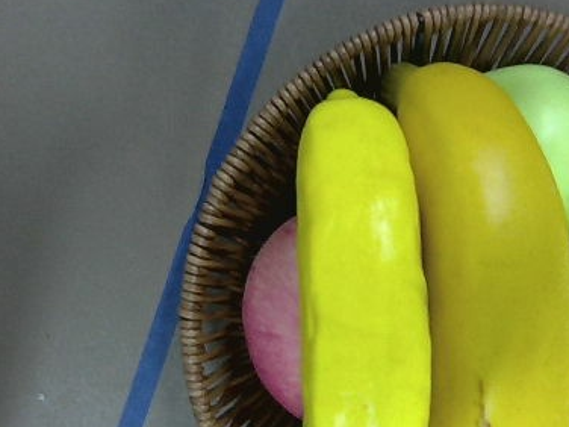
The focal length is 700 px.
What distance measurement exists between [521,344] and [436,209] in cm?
4.2

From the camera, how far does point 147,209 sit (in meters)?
0.288

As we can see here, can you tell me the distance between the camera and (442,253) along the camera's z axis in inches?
7.67

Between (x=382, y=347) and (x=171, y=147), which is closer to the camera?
(x=382, y=347)

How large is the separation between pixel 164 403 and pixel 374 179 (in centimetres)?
15.7

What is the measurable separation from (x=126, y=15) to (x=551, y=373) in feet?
0.664

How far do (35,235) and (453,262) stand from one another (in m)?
0.171

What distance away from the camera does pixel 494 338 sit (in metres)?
0.190

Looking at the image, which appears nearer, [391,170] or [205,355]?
[391,170]

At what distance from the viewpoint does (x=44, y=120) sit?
10.89 inches

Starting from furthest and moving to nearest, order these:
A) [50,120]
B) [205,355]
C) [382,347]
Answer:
[50,120] → [205,355] → [382,347]

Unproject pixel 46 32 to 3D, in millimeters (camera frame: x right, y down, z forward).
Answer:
(-95, -72, 274)

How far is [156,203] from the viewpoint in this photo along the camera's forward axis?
288 millimetres

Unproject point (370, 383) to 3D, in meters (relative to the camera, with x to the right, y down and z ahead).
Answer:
(0.023, 0.045, 0.188)

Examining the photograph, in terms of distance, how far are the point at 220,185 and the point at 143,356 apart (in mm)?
90

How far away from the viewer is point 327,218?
0.635 ft

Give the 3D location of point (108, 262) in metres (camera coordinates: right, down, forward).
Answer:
(-0.073, 0.021, 0.287)

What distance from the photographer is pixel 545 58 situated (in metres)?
0.278

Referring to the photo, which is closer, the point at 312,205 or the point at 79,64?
the point at 312,205

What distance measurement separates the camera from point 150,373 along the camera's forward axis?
0.294m

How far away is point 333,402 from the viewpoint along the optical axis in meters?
0.189

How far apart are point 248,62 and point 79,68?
6.9cm

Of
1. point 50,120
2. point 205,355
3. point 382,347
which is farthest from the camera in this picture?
point 50,120
